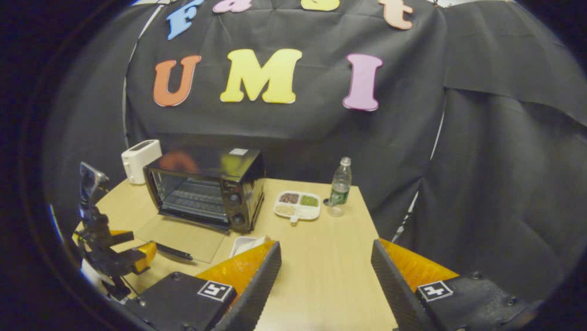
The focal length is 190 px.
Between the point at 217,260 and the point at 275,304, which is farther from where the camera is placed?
the point at 217,260

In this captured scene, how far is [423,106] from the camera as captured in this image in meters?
0.704

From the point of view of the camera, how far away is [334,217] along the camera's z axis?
0.615m

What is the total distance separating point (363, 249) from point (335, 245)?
3.19 inches

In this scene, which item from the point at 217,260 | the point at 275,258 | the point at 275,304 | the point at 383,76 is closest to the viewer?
the point at 275,258

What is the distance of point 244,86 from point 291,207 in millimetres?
620

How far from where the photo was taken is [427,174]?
0.817m

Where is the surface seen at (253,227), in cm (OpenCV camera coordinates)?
(-12.2, 20.3, 52.4)

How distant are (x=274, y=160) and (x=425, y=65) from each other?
915 mm

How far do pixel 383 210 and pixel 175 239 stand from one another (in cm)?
98.4

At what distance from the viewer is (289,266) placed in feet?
1.333

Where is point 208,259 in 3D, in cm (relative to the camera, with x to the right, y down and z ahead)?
(-23.1, 26.7, 39.5)

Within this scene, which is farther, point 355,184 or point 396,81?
point 355,184

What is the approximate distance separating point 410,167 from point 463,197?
0.336 meters

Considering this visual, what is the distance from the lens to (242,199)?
1.517 ft

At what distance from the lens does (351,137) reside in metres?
0.805

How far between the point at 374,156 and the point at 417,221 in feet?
1.666

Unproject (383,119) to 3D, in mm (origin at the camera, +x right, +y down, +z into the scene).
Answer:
(398, -241, 758)

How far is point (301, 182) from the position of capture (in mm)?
838

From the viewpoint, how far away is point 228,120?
81.5 cm

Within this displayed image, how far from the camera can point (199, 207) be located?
566 millimetres

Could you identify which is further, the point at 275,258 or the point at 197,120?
the point at 197,120

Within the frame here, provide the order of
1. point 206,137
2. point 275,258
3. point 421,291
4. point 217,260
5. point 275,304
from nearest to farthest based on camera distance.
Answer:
point 421,291, point 275,258, point 275,304, point 217,260, point 206,137
